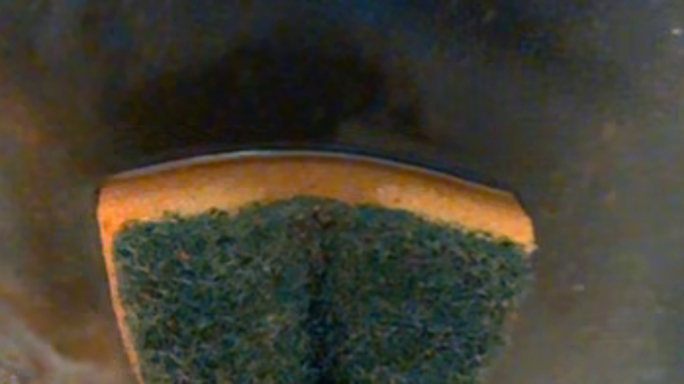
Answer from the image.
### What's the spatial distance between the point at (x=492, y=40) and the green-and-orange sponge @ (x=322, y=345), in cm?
5.1 cm

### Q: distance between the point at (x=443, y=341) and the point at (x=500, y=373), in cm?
3.7 cm

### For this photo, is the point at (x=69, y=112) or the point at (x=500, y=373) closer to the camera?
the point at (x=69, y=112)

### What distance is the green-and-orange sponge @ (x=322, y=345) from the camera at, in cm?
7.8 cm

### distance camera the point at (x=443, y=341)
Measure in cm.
7.7 cm

